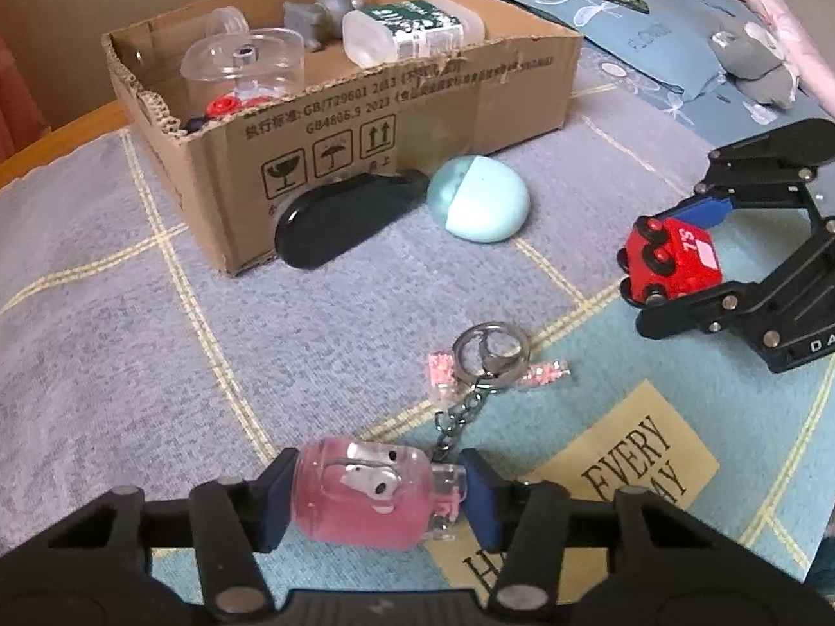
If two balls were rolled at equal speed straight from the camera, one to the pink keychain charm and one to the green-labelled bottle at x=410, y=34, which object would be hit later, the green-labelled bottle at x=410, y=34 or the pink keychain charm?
The green-labelled bottle
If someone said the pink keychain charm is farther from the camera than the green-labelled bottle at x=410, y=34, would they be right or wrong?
Wrong
